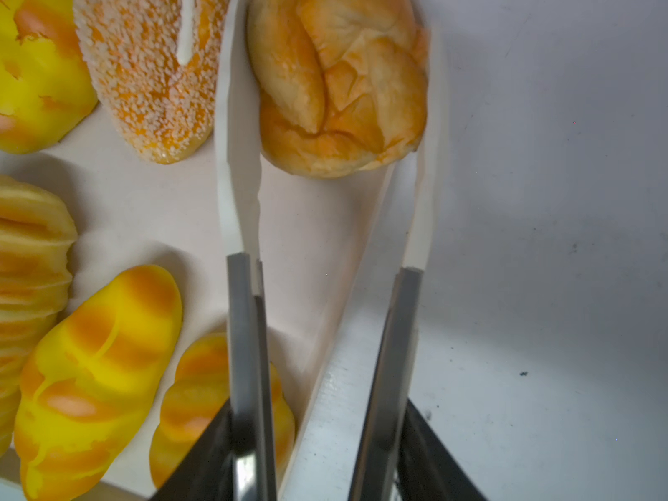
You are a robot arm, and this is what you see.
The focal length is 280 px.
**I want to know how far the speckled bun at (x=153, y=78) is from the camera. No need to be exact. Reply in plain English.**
Looks like 11 cm.

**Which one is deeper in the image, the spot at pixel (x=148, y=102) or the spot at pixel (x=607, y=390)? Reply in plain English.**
The spot at pixel (x=607, y=390) is deeper.

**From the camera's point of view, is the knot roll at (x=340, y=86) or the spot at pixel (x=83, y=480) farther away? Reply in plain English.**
Probably the spot at pixel (x=83, y=480).

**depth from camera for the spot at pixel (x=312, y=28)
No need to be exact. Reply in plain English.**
Looks like 10 cm.

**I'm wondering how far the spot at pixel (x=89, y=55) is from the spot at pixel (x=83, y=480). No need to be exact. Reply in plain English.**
Roughly 18 cm.

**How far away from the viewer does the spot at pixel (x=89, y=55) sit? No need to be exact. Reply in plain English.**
About 10 cm from the camera.

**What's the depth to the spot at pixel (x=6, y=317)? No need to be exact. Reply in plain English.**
Estimated at 12 cm.

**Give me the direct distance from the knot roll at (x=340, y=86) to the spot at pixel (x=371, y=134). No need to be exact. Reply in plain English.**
2 cm

